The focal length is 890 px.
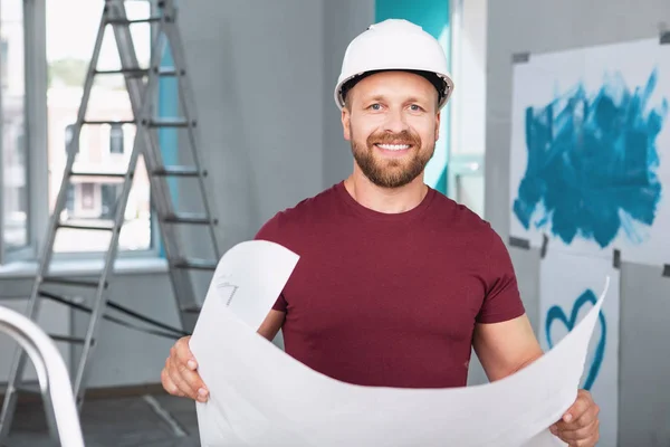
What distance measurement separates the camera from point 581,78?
2459mm

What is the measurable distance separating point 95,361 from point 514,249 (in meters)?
2.58

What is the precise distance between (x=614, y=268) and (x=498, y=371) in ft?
3.98

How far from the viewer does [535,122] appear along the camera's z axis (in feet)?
8.89

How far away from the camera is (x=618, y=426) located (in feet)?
7.70

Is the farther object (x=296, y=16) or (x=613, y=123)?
(x=296, y=16)

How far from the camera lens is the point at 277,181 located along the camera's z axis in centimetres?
483

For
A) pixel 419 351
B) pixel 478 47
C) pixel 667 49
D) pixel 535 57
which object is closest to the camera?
pixel 419 351

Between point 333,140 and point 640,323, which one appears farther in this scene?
point 333,140

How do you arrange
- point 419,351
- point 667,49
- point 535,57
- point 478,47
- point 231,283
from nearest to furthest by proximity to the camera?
point 231,283, point 419,351, point 667,49, point 535,57, point 478,47

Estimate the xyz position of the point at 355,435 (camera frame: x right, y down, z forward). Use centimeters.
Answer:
(2, 19, 79)

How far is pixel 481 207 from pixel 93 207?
2.47 m

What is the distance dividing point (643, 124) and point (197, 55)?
295 centimetres

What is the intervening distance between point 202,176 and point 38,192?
1297mm

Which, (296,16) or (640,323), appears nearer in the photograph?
(640,323)

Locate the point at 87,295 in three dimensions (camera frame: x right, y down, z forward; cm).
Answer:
(-127, 37, 455)

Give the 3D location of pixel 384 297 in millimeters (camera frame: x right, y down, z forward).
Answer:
(68, 101, 1212)

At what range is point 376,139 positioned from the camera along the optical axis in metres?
1.19

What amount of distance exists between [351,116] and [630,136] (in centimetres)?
123

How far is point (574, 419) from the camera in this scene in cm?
93

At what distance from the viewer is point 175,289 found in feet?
13.1

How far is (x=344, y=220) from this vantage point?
4.21ft

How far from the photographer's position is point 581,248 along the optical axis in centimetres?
249
